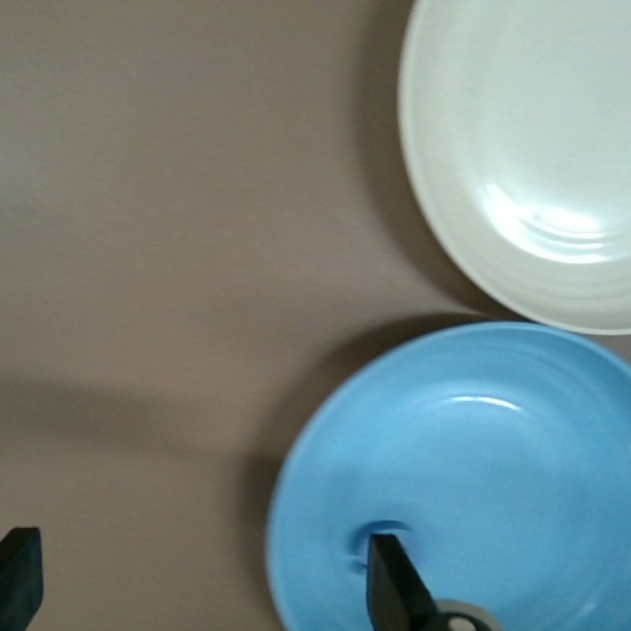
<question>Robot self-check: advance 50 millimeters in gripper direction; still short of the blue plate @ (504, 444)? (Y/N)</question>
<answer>Y</answer>
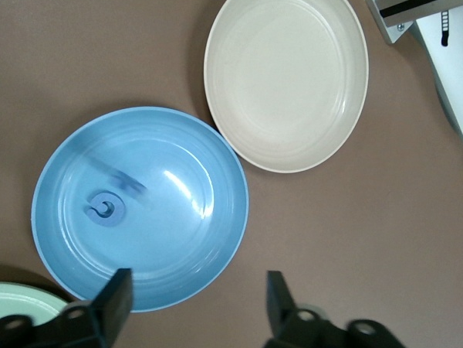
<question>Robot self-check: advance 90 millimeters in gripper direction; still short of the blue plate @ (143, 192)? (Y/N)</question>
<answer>Y</answer>
